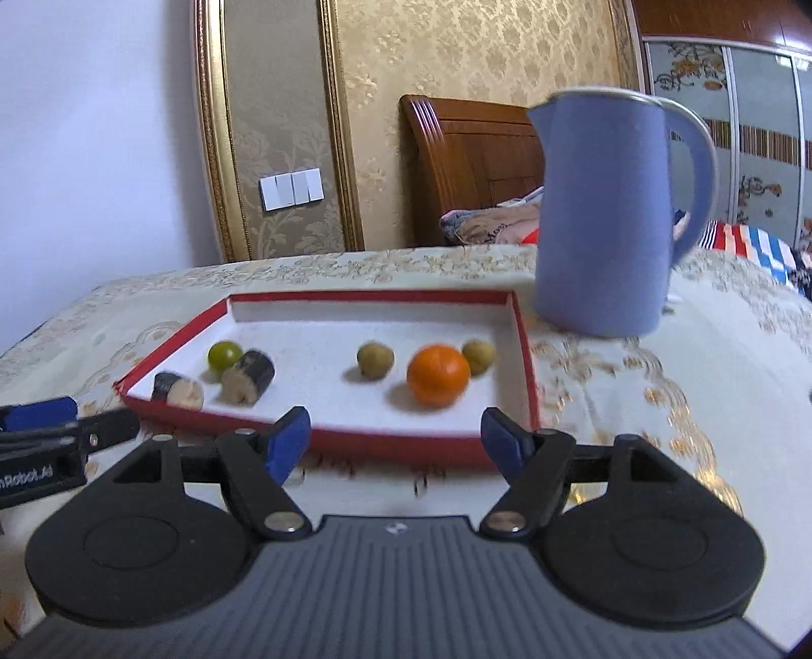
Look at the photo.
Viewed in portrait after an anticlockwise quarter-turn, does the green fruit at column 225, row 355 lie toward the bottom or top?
bottom
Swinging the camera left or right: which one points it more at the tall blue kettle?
right
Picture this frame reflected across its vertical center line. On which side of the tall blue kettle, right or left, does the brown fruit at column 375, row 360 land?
right
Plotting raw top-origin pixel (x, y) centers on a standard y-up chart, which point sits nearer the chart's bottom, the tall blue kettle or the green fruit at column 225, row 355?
the tall blue kettle
